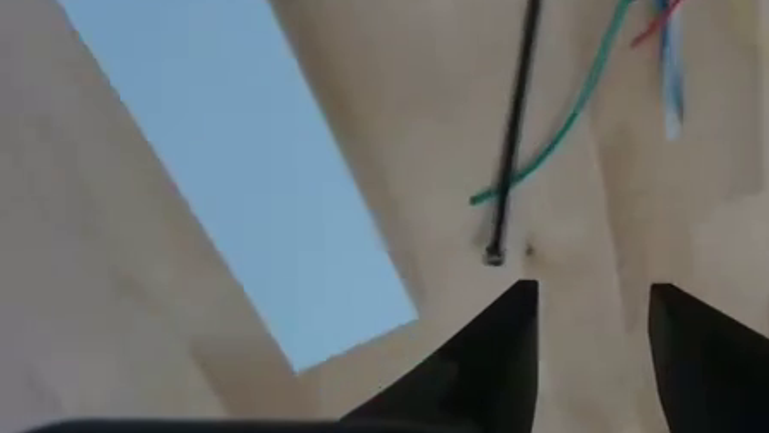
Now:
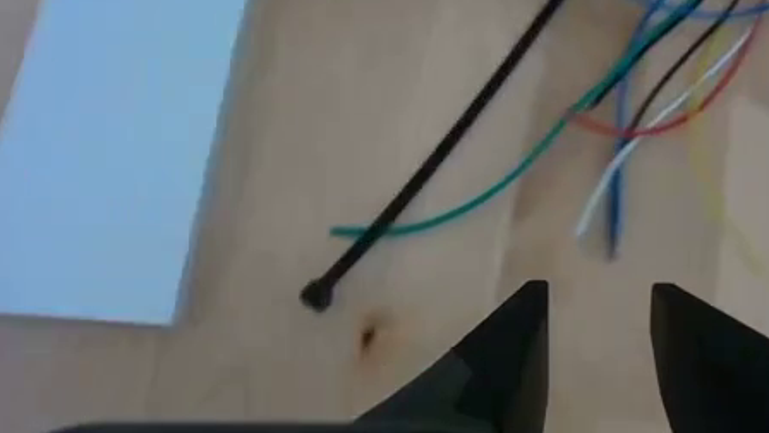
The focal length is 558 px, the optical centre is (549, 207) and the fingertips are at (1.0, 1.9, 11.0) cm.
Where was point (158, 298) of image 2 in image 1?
[391, 304]
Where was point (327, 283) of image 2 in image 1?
[496, 245]
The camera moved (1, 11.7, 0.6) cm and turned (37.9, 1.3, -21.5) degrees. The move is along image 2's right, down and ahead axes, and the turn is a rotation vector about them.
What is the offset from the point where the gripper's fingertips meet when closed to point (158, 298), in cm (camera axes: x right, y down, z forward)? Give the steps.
Match in image 1: (391, 304)
Lens distortion: small
Corrected for the turn = (391, 304) rotated by (-37.9, -1.3, 21.5) degrees = (189, 694)
Parallax in y = 694 − 298 = 396 px
Pixels from centre = 694 − 207 = 487 px
Depth = (focal length × move down − pixels from centre × move ahead) / parallax = (558 × 11.7 − 487 × 0.6) / 396 = (6528.6 − 292.2) / 396 = 6236.4 / 396 = 15.7 cm
Right of the camera = (x − centre x) × depth / focal length = (158 − 549) × 15.7 / 558 = -11.0 cm
Down from the camera = (y − centre y) × depth / focal length = (298 − 207) × 15.7 / 558 = 2.6 cm
Offset = (right, down, depth) − fingertips = (-11.0, 2.6, 15.7) − (1.0, 1.9, 11.0) = (-12.0, 0.7, 4.7) cm
If I closed now, would that point be between the fingertips? no
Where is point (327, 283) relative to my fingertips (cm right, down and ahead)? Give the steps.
Match in image 1: (496, 245)
Lens distortion: small
Corrected for the turn = (496, 245) rotated by (-37.9, -1.3, 21.5) degrees = (365, 656)
Parallax in y = 656 − 283 = 373 px
Pixels from centre = 656 − 207 = 449 px
Depth = (focal length × move down − pixels from centre × move ahead) / parallax = (558 × 11.7 − 449 × 0.6) / 373 = (6528.6 − 269.4) / 373 = 6259.2 / 373 = 16.8 cm
Right of the camera = (x − centre x) × depth / focal length = (327 − 549) × 16.8 / 558 = -6.7 cm
Down from the camera = (y − centre y) × depth / focal length = (283 − 207) × 16.8 / 558 = 2.3 cm
Offset = (right, down, depth) − fingertips = (-6.7, 2.3, 16.8) − (1.0, 1.9, 11.0) = (-7.7, 0.4, 5.8) cm
If I closed now, would that point be between the fingertips? no
